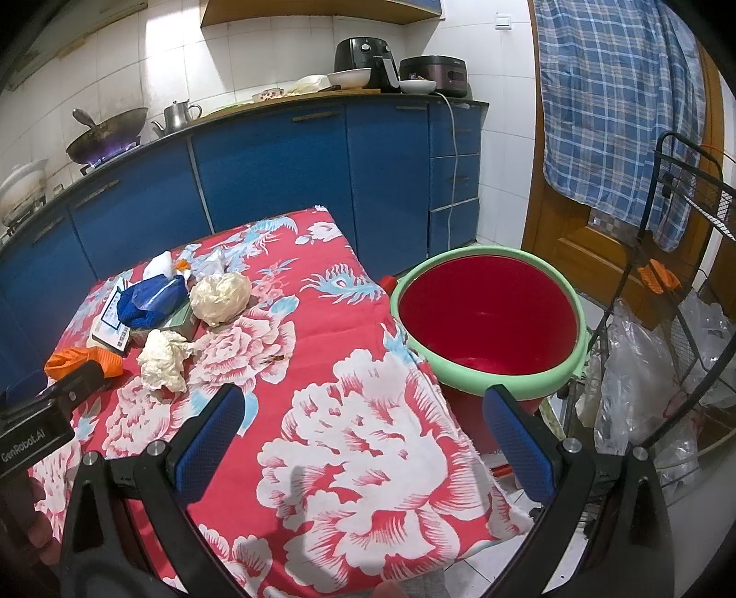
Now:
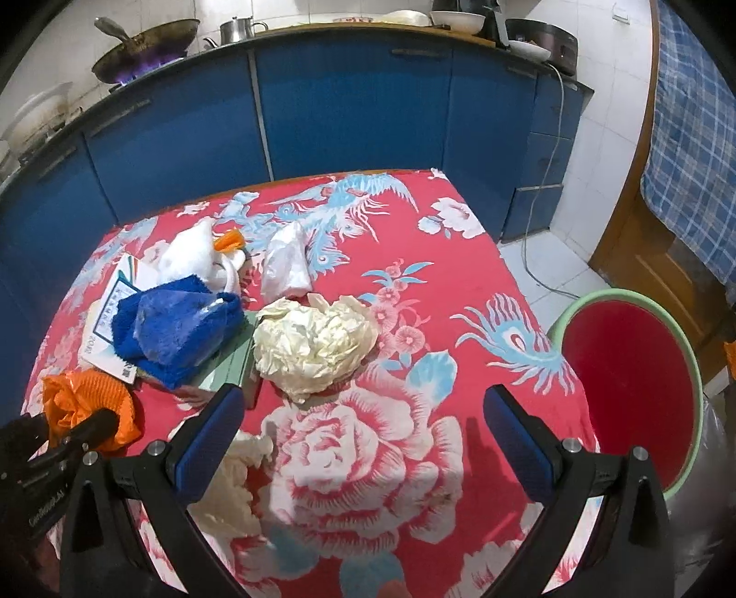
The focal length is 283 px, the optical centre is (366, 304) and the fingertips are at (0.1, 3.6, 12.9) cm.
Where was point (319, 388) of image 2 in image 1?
[220, 314]
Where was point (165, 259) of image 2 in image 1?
[146, 271]
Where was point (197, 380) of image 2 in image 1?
[162, 323]
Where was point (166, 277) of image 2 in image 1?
[148, 278]
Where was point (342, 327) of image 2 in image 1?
[229, 281]
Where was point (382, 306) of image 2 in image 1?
[263, 283]
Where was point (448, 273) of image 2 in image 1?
[306, 261]
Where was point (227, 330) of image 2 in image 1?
[178, 294]
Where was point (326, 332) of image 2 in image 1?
[221, 284]
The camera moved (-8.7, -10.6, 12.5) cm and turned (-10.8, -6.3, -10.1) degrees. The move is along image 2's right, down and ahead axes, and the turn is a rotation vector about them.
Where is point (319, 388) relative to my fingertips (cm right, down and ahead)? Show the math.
In image 1: (220, 314)
Lens distortion: small
With the camera's turn undone = (220, 314) rotated by (10.8, 6.3, 10.1) degrees = (260, 239)
Shift in y = 239 - 388 = -149 px
Pixels from centre = 239 - 304 = -65 px
Depth = (focal length * move down - pixels from centre * move ahead) / shift = (283 * (-10.6) - (-65) * 12.5) / (-149) = (-2999.8 - (-812.5)) / (-149) = -2187.3 / (-149) = 14.7 cm
Right of the camera = (x - centre x) * depth / focal length = (319 - 366) * 14.7 / 283 = -2.4 cm
Down from the camera = (y - centre y) * depth / focal length = (388 - 304) * 14.7 / 283 = 4.4 cm
Offset = (right, down, depth) - fingertips = (-2.4, 4.4, 14.7) - (0.1, 3.6, 12.9) = (-2.5, 0.8, 1.8) cm
Between the fingers? maybe
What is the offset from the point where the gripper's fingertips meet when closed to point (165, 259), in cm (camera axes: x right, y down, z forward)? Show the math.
In image 1: (146, 271)
Lens distortion: too large to triangulate
Depth by eye ≈ 14.8 cm
Right of the camera ≈ -13.0 cm
Down from the camera ≈ -2.9 cm
Offset = (right, down, depth) - fingertips = (-13.0, -2.9, 14.8) - (0.1, 3.6, 12.9) = (-13.1, -6.5, 1.9) cm
Between the fingers? no
